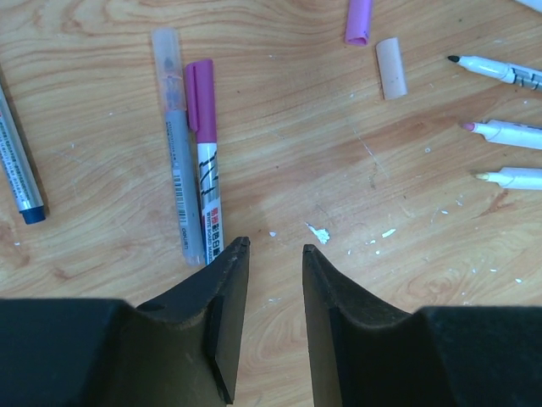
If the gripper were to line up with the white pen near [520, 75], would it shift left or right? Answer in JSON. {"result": "right"}
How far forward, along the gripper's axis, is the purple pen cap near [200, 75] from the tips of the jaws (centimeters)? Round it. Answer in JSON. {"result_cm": 7}
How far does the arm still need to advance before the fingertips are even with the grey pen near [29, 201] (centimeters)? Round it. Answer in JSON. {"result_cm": 2}
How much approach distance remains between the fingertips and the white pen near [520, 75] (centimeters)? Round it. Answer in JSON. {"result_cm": 10}
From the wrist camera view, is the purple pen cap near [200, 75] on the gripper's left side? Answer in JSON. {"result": true}
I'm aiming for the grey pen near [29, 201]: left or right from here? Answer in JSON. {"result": "left"}
